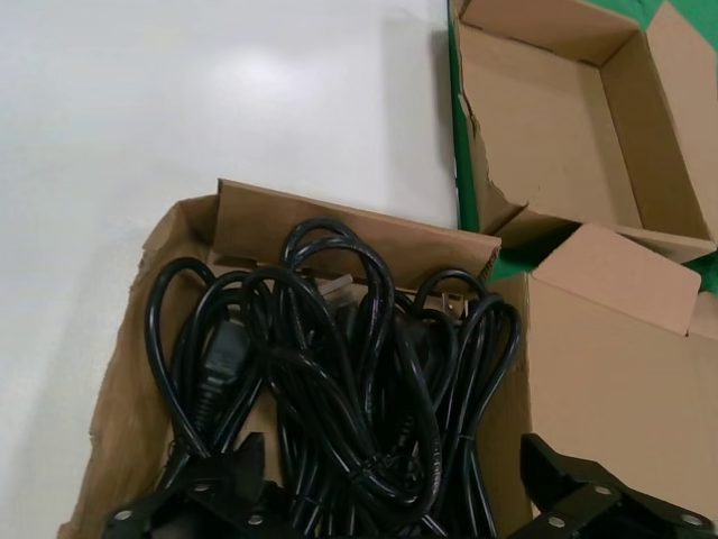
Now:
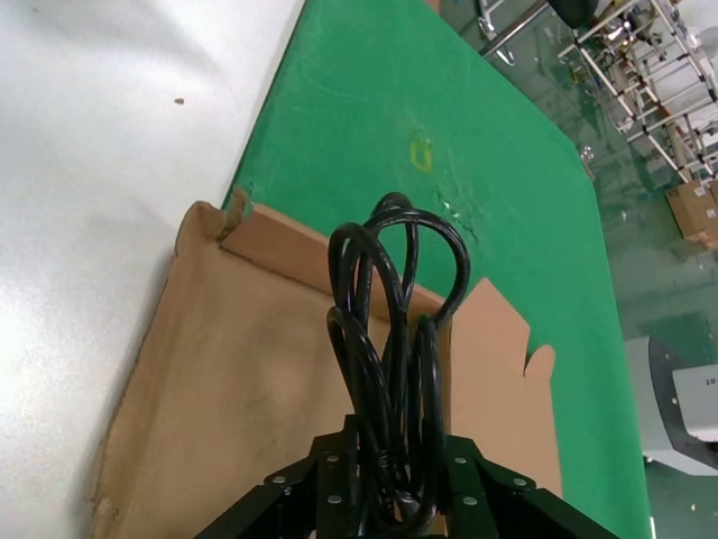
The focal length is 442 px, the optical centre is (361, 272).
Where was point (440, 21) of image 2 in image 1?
out of view
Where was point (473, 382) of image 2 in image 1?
[676, 80]
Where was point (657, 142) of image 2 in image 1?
out of view
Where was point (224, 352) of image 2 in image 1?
[487, 83]
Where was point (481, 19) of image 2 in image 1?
out of view
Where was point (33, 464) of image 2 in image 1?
[413, 141]
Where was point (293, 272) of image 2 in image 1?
[512, 31]
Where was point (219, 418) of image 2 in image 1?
[498, 119]
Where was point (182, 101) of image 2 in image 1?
out of view
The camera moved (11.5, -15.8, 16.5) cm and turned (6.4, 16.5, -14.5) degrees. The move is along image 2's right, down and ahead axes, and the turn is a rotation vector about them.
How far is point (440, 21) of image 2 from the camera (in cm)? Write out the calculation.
Same point in image 1: out of view, so can't triangulate
Depth: about 64.1 cm
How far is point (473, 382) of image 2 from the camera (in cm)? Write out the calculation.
Same point in image 1: (676, 80)
Lens distortion: small
Without the rotation = (676, 80) rotated by (-6.4, -16.5, 14.5) degrees = (532, 214)
Shift in y = 214 - 382 = -168 px
Pixels from centre = 214 - 272 = -58 px
Depth = (focal length * move down - pixels from centre * move ahead) / shift = (442 * (-15.8) - (-58) * 16.5) / (-168) = (-6983.6 - (-957)) / (-168) = -6026.6 / (-168) = 35.9 cm
